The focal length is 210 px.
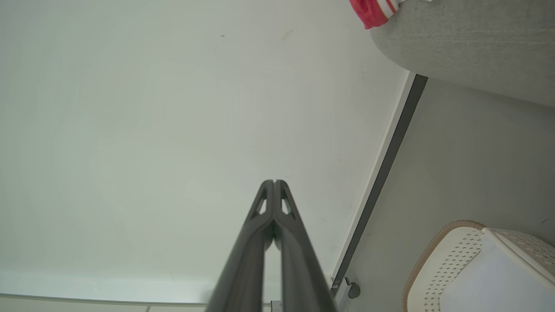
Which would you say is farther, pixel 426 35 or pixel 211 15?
pixel 211 15

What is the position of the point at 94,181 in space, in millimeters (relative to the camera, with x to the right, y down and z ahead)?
(-624, 30, 711)

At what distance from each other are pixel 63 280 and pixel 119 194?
2.288ft

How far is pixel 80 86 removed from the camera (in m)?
0.56

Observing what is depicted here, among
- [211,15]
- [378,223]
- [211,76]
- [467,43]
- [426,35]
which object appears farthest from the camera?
[378,223]

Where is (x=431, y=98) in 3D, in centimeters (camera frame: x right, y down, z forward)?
(44.6, -21.5, 59.8)

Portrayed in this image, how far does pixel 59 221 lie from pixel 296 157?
3.128 feet

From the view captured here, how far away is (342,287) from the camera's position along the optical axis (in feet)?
3.07

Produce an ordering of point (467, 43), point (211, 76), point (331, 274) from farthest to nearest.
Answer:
1. point (331, 274)
2. point (211, 76)
3. point (467, 43)

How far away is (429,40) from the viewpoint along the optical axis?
0.23m

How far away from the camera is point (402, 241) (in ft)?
2.27

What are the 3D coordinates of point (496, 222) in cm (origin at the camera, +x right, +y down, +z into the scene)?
(45.6, 10.4, 41.8)

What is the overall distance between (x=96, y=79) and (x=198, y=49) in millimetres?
292

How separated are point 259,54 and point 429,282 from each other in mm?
680

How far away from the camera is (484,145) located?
0.45 metres

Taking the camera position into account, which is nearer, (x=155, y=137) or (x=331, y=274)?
(x=155, y=137)

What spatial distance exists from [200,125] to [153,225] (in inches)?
18.81

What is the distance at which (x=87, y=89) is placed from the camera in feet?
1.84

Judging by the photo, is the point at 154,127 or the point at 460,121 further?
the point at 154,127

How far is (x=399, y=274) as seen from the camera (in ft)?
2.27

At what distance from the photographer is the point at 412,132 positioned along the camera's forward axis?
670 millimetres

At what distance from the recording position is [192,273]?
100.5 centimetres

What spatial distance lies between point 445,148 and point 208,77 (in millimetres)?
662
